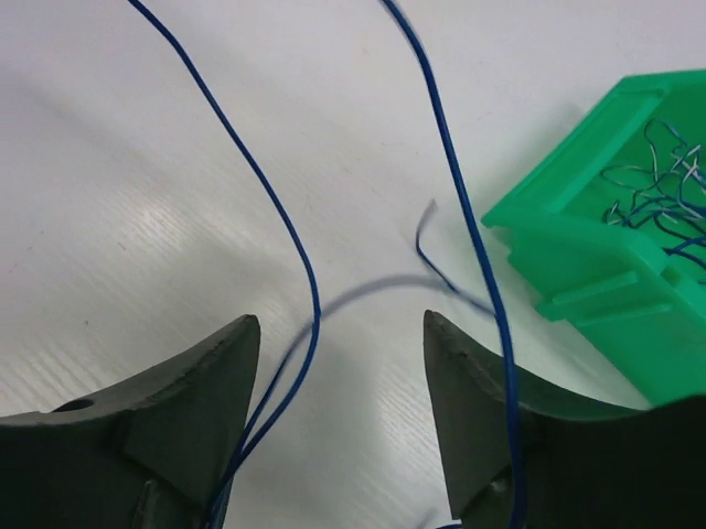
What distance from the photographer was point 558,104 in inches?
9.98

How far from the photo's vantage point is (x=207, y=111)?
0.712ft

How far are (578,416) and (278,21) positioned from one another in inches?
9.68

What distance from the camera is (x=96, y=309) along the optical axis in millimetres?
186

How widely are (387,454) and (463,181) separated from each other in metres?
0.138

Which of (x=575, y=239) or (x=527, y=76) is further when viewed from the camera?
(x=527, y=76)

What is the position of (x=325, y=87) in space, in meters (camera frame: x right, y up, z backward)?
(-0.016, 0.096, -0.231)

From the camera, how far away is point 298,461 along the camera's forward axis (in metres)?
0.183

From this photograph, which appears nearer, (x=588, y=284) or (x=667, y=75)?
(x=588, y=284)

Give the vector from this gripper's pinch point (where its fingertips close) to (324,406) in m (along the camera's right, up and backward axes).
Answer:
(-0.008, -0.042, -0.042)

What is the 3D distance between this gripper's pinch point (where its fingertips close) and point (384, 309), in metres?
0.060

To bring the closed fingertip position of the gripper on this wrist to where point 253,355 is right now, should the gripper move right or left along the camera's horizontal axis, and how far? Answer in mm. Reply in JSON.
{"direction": "left", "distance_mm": 29}

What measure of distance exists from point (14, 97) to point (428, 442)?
0.820 ft

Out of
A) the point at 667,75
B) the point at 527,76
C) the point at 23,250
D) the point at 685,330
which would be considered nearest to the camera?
the point at 685,330

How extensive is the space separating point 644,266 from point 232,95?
0.650 feet

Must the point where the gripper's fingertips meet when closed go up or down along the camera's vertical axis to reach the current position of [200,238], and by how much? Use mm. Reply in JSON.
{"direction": "up", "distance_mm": 33}

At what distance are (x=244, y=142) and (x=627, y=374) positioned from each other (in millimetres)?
222

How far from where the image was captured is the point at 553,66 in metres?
0.260

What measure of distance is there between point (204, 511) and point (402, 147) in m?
0.187

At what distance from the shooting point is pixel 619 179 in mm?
236

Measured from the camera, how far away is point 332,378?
194 mm

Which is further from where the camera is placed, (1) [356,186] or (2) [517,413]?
(1) [356,186]

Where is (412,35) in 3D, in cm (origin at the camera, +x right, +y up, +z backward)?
(3.2, 13.1, -24.4)

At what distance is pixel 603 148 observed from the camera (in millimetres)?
195

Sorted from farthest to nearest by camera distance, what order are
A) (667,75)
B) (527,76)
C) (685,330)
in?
(527,76) > (667,75) > (685,330)

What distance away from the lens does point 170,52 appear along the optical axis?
0.222m

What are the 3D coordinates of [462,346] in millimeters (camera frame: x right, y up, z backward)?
(27, -20, -110)
